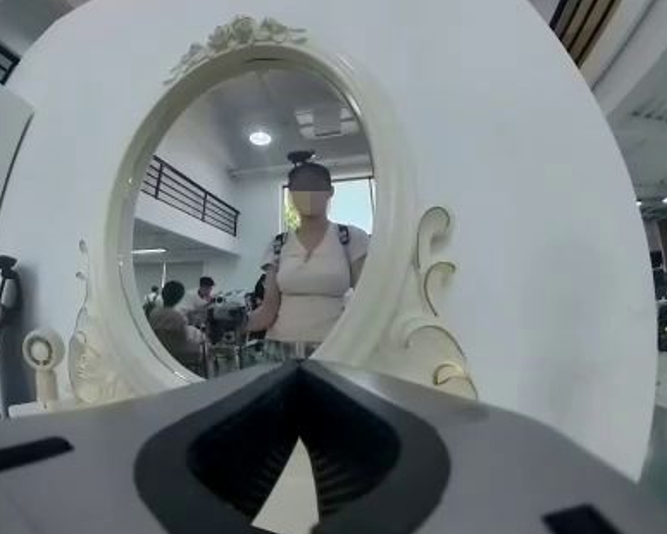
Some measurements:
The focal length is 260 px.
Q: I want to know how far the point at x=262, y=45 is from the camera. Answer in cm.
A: 36 cm.
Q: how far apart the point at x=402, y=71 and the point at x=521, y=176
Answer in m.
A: 0.24 m.
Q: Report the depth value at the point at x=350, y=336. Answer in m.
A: 0.28 m.
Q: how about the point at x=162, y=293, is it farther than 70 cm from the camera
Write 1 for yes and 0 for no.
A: 0
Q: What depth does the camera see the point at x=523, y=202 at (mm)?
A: 309 mm.
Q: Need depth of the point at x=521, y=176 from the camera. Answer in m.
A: 0.31 m.
